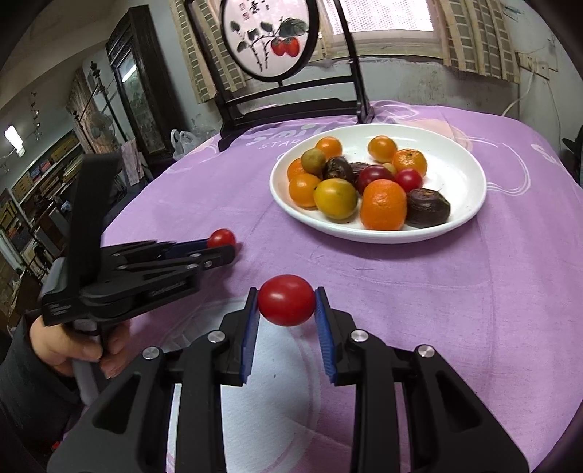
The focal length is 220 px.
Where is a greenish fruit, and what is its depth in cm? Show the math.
Location: (313, 161)
Opposite edges: (301, 156), (325, 165)
Apparent size = sqrt((325 - 301)^2 + (165 - 156)^2) = 26 px
Actual size ≈ 2.6 cm
Distance from the camera = focal length * actual size / apparent size = 220 * 2.6 / 26 = 22.0 cm
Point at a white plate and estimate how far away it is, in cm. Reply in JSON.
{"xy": [463, 174], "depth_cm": 19.5}
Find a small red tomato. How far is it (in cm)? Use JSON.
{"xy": [409, 179], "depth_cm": 19.3}
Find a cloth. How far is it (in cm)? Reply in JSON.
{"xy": [276, 342], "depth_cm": 15.0}
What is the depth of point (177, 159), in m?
1.097
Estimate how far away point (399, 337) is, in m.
0.126
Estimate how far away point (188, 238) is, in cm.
27.1
